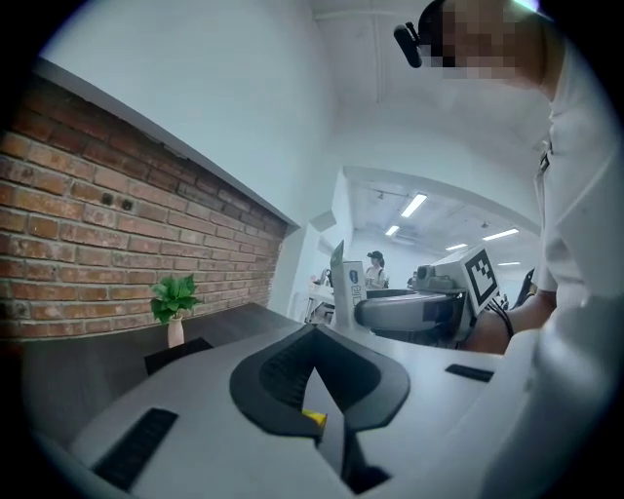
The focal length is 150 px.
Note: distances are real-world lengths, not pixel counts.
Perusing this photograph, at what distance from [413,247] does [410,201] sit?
2600mm

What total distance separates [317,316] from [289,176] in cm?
290.3

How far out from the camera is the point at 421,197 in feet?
7.963

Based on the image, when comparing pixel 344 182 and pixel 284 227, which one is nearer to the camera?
pixel 284 227

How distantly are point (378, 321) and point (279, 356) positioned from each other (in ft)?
0.291

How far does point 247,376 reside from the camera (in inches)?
1.83

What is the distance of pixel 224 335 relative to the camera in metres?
0.554

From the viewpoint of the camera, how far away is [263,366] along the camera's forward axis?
0.184 feet

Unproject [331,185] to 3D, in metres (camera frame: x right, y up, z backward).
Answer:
(0.167, 0.573, -1.221)

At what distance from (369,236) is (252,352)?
550.2 cm

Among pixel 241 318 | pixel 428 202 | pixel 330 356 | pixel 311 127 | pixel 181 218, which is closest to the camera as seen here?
pixel 330 356

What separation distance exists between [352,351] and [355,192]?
3857mm

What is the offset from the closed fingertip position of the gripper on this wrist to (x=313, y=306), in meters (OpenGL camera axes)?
(0.022, -1.114, -2.803)

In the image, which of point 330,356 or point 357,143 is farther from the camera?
point 357,143

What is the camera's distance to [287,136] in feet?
2.500

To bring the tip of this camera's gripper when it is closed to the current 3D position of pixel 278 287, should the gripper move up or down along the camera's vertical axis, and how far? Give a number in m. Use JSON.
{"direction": "down", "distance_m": 0.273}

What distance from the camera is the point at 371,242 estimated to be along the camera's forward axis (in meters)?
5.066

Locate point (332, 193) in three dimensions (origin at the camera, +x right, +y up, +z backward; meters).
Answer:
(0.181, 0.495, -1.210)

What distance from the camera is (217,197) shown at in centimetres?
61.3

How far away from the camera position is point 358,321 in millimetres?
123

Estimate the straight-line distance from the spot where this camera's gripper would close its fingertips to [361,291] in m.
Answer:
0.048

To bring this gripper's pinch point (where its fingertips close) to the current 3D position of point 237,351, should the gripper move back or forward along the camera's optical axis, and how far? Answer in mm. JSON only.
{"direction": "back", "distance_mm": 44}

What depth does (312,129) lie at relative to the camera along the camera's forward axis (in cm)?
101.5

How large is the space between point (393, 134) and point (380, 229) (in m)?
4.102

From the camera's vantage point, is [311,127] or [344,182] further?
[344,182]

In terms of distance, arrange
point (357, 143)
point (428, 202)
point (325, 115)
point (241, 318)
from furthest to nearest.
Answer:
point (428, 202)
point (357, 143)
point (325, 115)
point (241, 318)

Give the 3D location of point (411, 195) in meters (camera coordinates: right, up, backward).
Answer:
(2.259, 1.248, -2.818)
